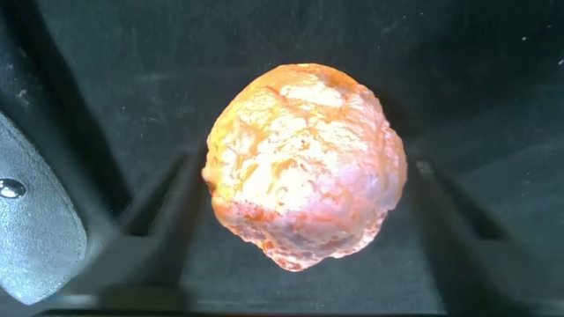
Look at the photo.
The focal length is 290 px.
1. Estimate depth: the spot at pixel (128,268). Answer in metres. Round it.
Around 0.08 m.
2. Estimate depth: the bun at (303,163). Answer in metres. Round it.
Around 0.09 m.
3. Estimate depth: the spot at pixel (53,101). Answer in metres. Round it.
Around 0.12 m.
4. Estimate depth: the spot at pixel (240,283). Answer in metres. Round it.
Around 0.20 m.
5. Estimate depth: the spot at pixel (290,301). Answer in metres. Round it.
Around 0.21 m.
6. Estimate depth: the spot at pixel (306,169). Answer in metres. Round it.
Around 0.09 m.
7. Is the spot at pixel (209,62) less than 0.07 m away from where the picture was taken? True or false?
False.
